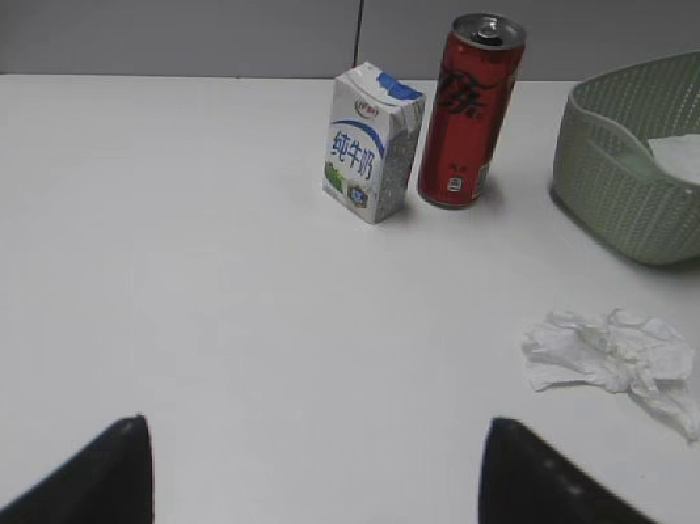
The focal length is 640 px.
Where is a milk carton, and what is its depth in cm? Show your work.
Pixel: (375, 112)
Edge pixels: (363, 220), (381, 73)
Size in pixels = √((381 − 363)² + (220 − 73)²) = 148 px
Physical size ≈ 11.1 cm
Distance from the camera = focal length × physical size ÷ size in pixels = 640 × 11.1 ÷ 148 = 48.0 cm
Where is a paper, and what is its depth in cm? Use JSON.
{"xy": [623, 353], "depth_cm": 42.1}
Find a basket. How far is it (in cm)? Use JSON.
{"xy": [661, 219], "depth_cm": 45.5}
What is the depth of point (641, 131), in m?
0.579
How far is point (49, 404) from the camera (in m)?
0.385
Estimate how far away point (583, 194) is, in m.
0.504
